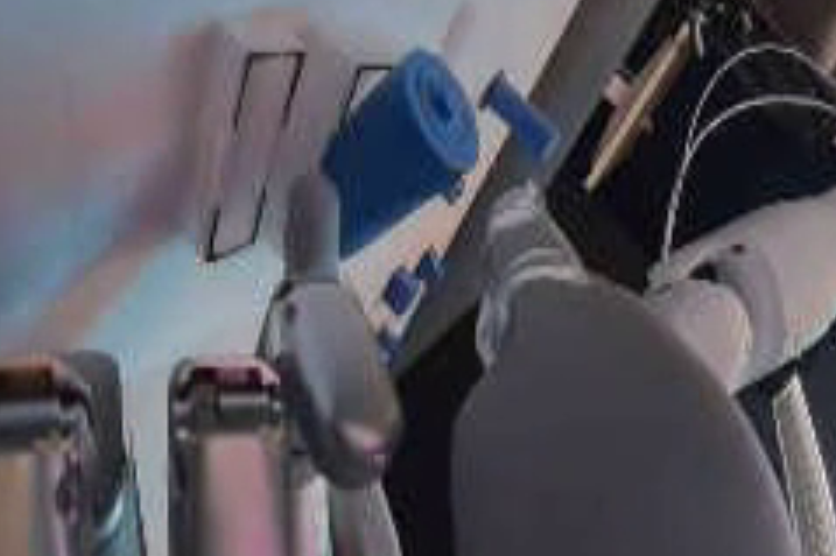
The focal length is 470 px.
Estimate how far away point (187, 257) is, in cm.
14.1
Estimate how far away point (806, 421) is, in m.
2.229
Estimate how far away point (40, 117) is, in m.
0.075
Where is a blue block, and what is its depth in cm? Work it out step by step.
Pixel: (411, 145)
Opposite edges: (349, 115), (431, 196)
Size in pixels = sqrt((431 - 349)^2 + (196 - 115)^2) = 115 px
Real size ≈ 3.0 cm
Depth = focal length * real size / size in pixels = 470 * 3.0 / 115 = 12.3 cm
